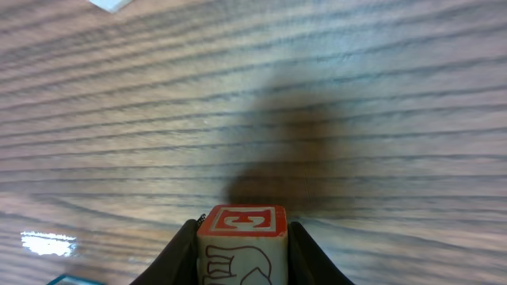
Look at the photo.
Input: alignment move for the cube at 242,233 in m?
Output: 0.003 metres to the left, 0.012 metres up.
